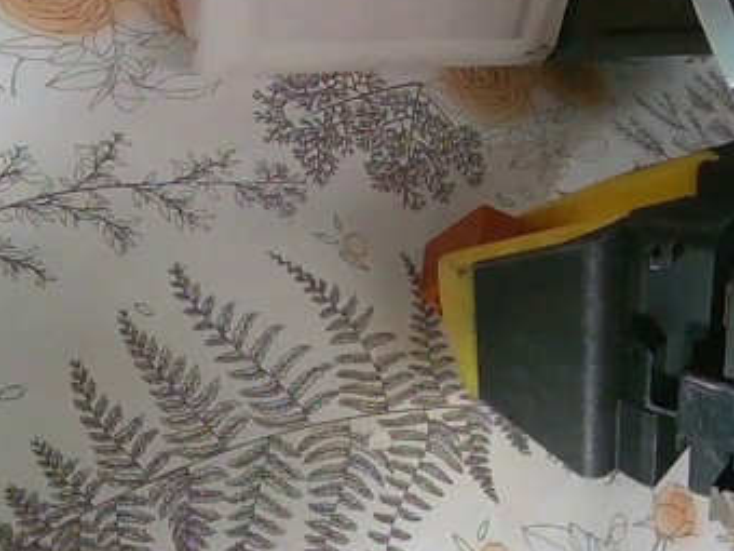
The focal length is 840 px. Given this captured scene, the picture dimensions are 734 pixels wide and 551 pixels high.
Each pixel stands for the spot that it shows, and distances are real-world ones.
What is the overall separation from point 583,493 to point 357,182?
0.390ft

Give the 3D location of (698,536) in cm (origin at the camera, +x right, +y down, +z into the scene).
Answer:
(10.8, 8.5, 27.8)

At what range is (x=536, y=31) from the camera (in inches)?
10.29

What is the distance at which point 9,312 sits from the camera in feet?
0.66

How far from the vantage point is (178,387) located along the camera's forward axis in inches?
8.47

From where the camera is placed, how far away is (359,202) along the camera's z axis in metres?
0.26

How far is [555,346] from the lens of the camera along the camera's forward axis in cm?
19.0

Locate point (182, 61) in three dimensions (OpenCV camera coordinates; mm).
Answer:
(-55, -63, 246)

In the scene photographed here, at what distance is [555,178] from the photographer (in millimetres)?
301

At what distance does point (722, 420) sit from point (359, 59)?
138mm

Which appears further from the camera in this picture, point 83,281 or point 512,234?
point 512,234

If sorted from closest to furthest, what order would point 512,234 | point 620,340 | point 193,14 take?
point 620,340 → point 193,14 → point 512,234

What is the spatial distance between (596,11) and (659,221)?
0.12 meters

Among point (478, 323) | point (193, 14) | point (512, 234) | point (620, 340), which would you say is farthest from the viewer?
point (512, 234)

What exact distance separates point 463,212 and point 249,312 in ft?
0.28

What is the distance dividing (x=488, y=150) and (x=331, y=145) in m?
0.06

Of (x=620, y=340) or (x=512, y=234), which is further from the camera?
(x=512, y=234)

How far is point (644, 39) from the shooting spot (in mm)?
283

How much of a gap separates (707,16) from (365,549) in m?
0.15

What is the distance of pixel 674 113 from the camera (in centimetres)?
34.2

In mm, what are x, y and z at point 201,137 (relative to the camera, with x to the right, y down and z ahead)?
(-48, -40, 241)

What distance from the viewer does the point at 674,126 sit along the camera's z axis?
1.115 ft

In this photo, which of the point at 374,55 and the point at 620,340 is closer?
the point at 620,340
